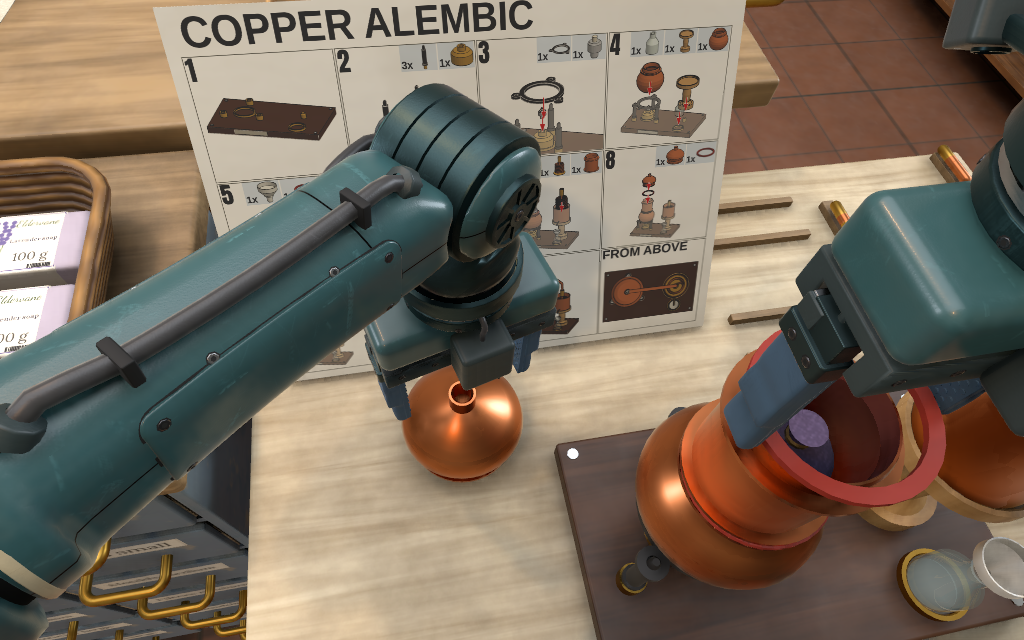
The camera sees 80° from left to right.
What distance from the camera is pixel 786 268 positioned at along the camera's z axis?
66.1 centimetres

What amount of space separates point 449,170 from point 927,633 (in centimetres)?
49.9

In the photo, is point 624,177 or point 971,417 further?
point 624,177

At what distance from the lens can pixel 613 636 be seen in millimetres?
447

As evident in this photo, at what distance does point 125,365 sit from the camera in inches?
6.23

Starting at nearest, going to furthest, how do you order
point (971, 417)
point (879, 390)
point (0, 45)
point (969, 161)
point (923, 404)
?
point (879, 390) → point (923, 404) → point (971, 417) → point (0, 45) → point (969, 161)

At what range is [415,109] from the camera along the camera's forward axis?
0.250 m

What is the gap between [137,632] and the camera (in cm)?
90.7

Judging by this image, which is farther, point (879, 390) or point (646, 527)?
point (646, 527)

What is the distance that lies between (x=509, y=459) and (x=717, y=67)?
1.195 feet

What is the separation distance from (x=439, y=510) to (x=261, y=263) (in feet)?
1.192

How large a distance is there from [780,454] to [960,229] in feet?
0.421

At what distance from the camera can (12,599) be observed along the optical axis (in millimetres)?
155

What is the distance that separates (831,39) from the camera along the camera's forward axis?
2.151 m

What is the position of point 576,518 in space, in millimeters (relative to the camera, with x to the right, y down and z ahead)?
(51, 158, 490)

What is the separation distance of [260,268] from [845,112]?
7.196 feet

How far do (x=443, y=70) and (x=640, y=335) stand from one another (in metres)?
0.307

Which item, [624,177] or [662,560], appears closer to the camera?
[662,560]

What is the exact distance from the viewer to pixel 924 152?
1.876 metres

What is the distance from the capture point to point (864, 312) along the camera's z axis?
0.187m

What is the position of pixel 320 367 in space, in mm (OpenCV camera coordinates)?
(-171, 42, 549)

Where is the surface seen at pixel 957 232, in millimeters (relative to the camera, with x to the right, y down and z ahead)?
(122, -24, 168)

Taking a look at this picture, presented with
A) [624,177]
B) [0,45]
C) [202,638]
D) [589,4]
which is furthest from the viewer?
[202,638]
